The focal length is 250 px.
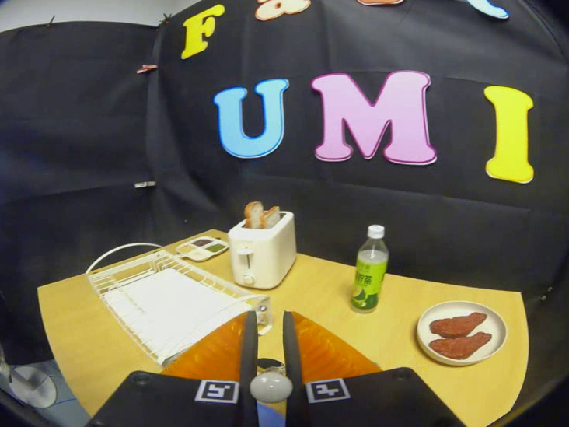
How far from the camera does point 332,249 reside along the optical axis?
31.39 inches

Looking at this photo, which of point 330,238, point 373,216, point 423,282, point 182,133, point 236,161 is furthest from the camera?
point 182,133

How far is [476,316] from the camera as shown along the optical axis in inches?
14.35

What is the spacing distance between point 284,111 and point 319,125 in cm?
13.4

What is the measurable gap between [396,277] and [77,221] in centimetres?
121.7

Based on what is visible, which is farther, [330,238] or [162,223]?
[162,223]

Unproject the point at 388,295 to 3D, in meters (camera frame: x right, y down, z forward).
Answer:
(0.244, 0.221, 0.533)

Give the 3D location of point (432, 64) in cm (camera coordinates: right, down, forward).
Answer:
(41.7, -46.9, 49.3)

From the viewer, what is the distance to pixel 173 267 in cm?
68.6

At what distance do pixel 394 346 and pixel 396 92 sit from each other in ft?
2.274

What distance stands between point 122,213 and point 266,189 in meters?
0.710

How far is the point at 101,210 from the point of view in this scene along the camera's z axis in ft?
3.025

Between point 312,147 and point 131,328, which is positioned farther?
point 312,147

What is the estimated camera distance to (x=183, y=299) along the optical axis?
539 mm

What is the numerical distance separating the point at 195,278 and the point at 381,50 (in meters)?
0.909

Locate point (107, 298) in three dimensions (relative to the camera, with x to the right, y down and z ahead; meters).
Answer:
(-0.456, 0.256, 0.509)

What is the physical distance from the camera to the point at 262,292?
0.591 metres

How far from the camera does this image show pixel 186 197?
1.103 meters

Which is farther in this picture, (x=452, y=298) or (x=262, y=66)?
(x=262, y=66)

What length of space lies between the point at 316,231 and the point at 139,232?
859 mm

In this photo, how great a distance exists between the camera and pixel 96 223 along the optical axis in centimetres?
90.9

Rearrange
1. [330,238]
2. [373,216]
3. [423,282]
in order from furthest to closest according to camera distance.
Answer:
[330,238] > [373,216] > [423,282]

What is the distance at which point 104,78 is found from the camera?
805 millimetres
